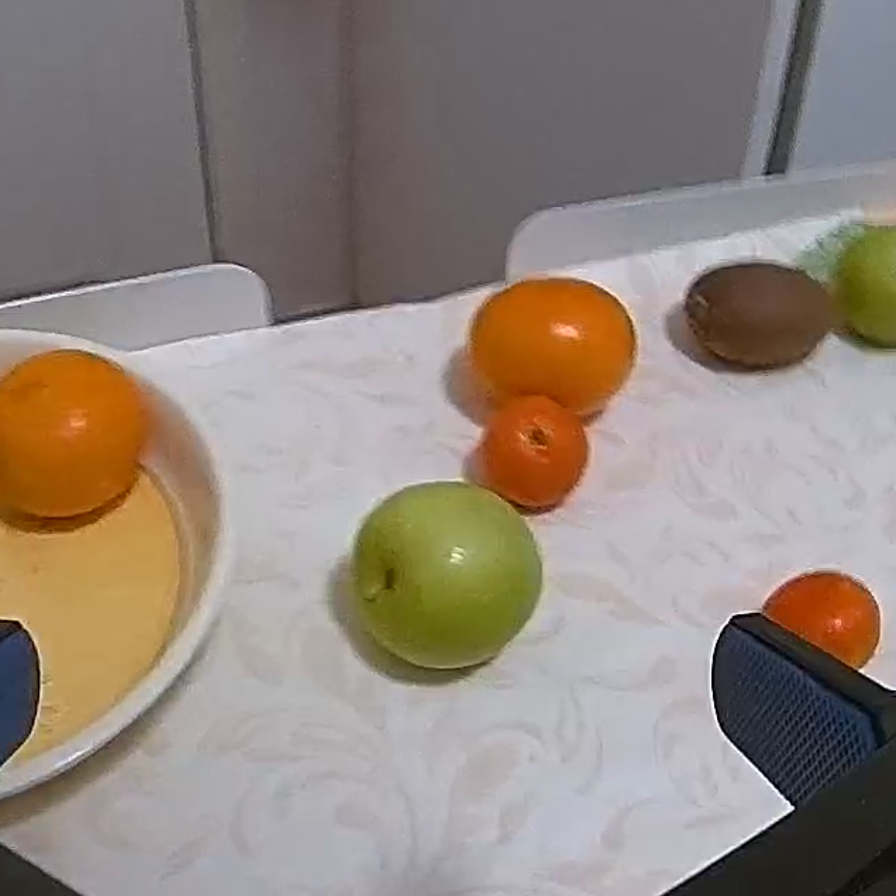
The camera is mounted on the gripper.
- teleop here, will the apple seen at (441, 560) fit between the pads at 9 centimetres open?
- yes
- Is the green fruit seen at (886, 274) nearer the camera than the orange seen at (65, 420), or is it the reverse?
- the orange
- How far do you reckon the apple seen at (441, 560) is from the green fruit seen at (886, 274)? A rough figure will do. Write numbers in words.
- twenty-five centimetres
